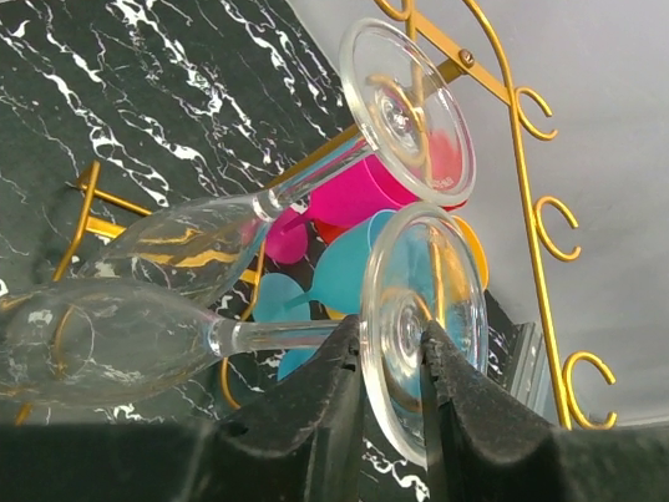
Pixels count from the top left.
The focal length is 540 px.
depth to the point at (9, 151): 43 centimeters
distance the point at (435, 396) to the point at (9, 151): 44 centimeters
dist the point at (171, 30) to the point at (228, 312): 31 centimeters
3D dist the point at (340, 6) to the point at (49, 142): 48 centimeters
